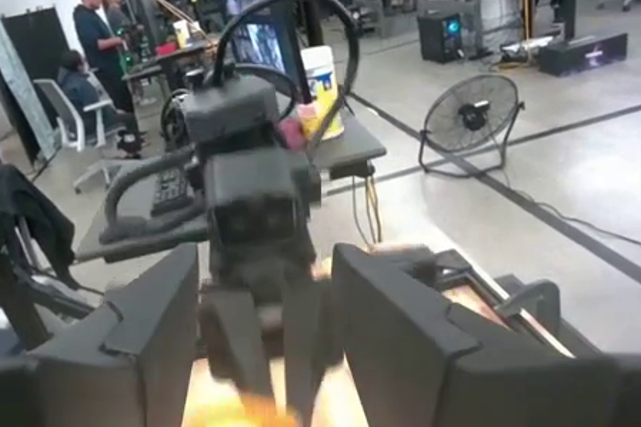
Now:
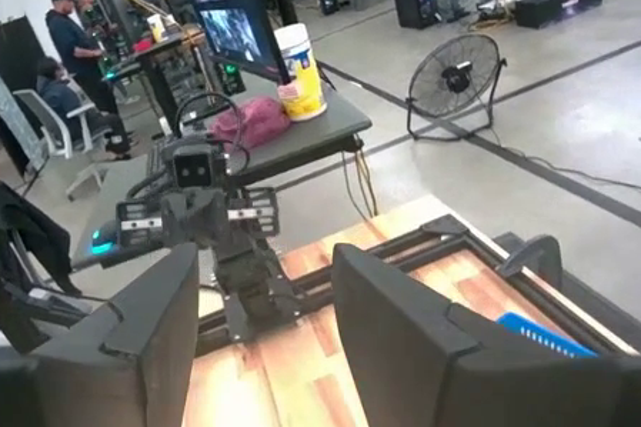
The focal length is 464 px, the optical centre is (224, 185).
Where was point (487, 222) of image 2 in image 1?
[490, 262]
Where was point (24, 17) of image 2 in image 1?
[53, 8]
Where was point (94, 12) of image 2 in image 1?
[121, 11]
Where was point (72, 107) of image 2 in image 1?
[89, 102]
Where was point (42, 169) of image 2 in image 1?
[52, 159]
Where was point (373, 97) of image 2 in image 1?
[387, 126]
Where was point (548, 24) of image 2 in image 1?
[570, 73]
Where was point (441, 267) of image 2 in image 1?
hidden
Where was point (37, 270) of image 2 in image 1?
[39, 258]
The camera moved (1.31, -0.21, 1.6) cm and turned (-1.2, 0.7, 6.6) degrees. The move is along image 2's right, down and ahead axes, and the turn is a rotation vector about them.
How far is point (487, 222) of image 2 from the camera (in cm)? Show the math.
In image 1: (490, 262)
Lens distortion: small
Without the rotation = (490, 262) rotated by (1.2, -0.7, -6.6) degrees = (488, 221)
Shift in x = 488 - 487 = 1 px, too small to triangulate
Estimated depth ≈ 212.8 cm
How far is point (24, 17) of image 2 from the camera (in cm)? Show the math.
In image 1: (53, 8)
Lens distortion: small
Without the rotation = (53, 8) rotated by (1.2, -0.7, -6.6) degrees = (25, 17)
Shift in x = 25 - 24 = 1 px, too small to triangulate
Estimated depth ≈ 491.1 cm
